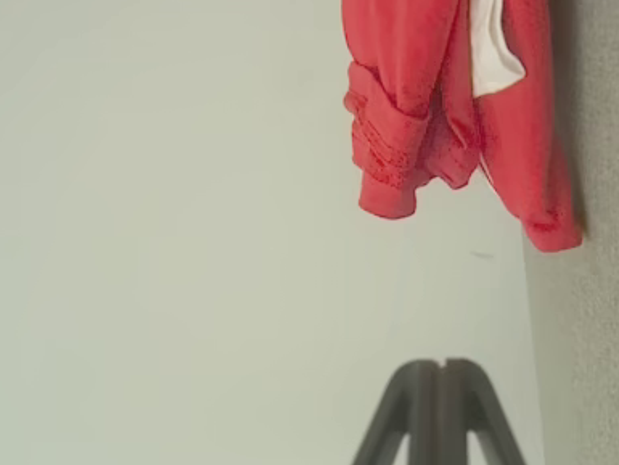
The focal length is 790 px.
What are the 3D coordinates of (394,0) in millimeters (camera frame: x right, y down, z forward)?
(28, -74, 260)

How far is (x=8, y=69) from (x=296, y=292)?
231mm

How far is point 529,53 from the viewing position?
24.3cm

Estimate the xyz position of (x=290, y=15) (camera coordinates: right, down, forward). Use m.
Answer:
(-0.010, -0.138, 0.529)

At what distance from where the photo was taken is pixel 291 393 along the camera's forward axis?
622 millimetres

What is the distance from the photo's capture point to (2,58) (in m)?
0.54

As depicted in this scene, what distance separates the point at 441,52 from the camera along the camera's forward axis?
25.3cm

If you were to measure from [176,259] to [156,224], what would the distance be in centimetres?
2.8

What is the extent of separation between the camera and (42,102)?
21.65 inches

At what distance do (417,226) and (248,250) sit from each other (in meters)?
0.12

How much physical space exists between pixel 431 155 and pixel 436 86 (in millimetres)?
25

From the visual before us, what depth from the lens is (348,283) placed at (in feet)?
1.95

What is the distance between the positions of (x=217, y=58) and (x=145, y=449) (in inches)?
11.85

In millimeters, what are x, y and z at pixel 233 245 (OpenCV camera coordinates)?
(-51, 10, 583)

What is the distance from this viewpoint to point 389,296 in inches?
23.44

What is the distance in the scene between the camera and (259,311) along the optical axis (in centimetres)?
60.0

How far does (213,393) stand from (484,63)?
0.43m

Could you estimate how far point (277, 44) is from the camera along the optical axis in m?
0.54
